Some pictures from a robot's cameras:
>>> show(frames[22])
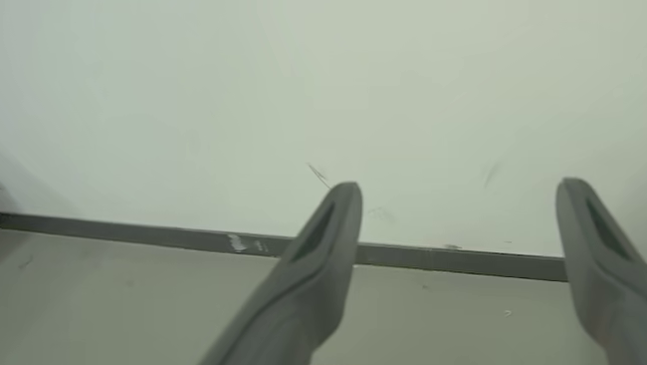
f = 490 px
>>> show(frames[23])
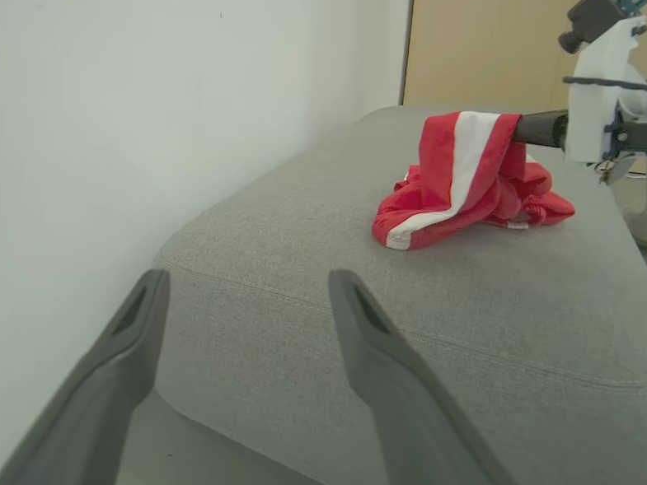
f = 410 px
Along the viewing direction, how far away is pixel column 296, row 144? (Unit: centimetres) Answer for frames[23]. 101.8
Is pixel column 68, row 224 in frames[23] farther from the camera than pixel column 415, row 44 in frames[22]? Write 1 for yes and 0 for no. 0
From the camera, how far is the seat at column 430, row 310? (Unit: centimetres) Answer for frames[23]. 37.0
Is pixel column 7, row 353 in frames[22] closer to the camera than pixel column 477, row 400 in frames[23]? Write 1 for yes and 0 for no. 0
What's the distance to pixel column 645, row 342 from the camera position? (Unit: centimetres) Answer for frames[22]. 6.2
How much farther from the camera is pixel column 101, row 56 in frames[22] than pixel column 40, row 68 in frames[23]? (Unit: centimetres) 39.3
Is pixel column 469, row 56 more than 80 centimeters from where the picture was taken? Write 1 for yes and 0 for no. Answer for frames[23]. 1
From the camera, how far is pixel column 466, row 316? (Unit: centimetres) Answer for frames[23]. 36.2
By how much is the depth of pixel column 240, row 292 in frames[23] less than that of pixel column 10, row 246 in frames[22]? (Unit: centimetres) 70.6
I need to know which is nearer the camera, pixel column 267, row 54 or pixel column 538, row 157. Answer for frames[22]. pixel column 538, row 157
